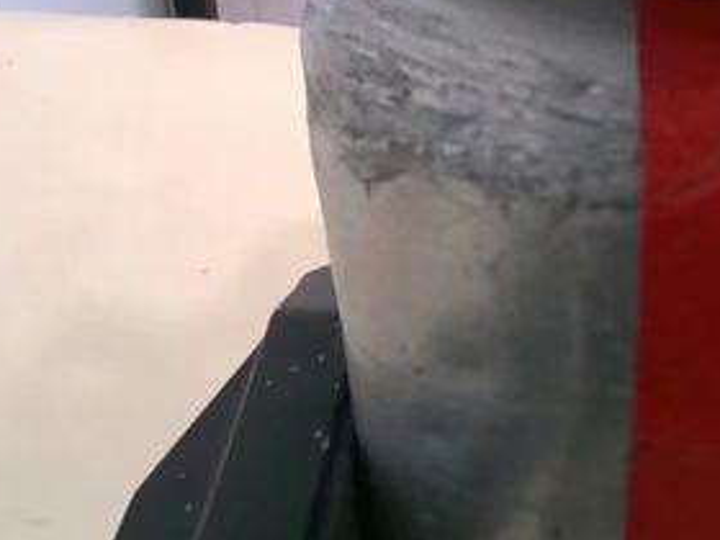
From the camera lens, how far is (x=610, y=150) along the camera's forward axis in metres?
0.05

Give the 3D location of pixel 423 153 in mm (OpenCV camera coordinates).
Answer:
(4, -7, 57)

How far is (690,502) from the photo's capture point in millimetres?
57

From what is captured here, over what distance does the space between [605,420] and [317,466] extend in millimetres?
20

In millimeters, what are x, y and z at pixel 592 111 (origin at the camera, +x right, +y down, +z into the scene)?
(12, -9, 53)

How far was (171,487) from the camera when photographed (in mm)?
68

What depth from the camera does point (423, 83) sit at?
0.06 metres

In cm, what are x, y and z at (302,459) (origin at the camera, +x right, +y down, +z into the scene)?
(-0.3, 1.2, 6.7)

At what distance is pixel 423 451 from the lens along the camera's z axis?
0.06m

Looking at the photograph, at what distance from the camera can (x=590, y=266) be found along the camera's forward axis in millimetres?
54

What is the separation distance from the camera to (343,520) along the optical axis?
6.8cm

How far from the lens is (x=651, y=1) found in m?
0.05

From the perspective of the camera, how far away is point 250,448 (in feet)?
0.22
